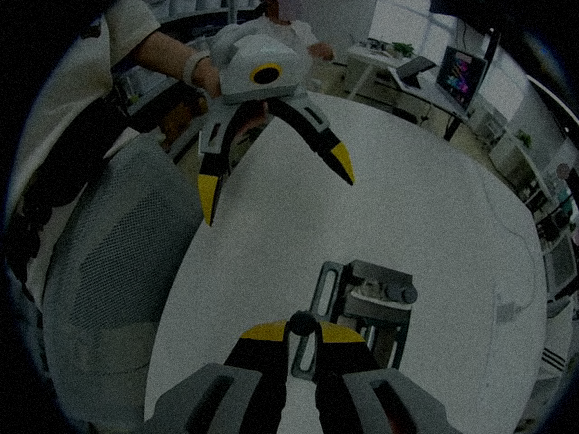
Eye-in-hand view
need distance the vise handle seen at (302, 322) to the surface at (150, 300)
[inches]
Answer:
9.4 inches
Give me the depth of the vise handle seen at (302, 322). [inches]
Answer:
4.6 inches
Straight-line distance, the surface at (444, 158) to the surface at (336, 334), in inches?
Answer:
21.1 inches
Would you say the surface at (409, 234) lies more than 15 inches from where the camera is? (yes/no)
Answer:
No
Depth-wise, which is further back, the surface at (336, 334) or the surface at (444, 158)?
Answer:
The surface at (444, 158)
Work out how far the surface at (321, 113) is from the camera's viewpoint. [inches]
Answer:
7.1 inches
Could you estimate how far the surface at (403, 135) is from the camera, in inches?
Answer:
15.7 inches
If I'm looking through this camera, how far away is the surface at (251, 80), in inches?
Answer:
4.9 inches
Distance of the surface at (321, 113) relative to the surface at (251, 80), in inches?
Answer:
3.4 inches
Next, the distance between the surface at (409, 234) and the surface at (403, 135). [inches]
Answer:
12.0 inches
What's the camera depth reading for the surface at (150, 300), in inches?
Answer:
8.0 inches
